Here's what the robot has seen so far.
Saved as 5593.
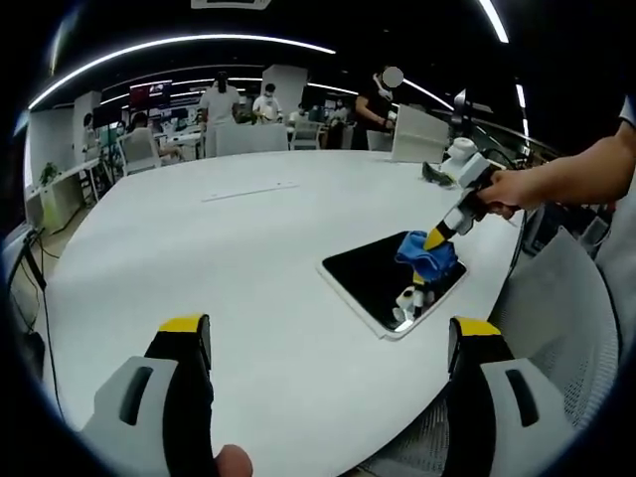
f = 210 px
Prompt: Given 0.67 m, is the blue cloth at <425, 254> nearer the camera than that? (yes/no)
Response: yes

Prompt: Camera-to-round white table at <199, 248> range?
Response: 0.330 m

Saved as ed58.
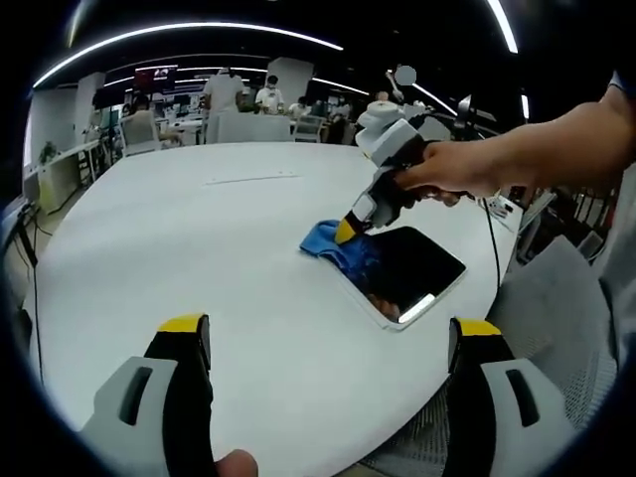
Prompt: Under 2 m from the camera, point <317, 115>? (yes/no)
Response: no

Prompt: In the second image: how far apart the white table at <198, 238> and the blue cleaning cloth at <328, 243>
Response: 0.213 m

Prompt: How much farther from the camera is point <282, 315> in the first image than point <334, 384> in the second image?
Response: 0.081 m

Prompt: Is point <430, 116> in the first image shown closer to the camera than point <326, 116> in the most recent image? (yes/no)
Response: yes

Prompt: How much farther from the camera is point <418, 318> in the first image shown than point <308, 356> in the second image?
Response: 0.060 m

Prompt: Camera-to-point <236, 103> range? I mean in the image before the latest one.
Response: 1.902 m

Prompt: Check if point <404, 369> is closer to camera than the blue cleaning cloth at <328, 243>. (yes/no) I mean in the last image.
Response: yes

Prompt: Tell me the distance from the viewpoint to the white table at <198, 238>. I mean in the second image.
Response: 0.300 m

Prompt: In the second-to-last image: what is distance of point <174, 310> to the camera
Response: 0.210 m

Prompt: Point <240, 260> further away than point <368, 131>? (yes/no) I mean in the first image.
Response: no

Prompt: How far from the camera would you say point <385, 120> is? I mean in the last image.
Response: 0.215 m

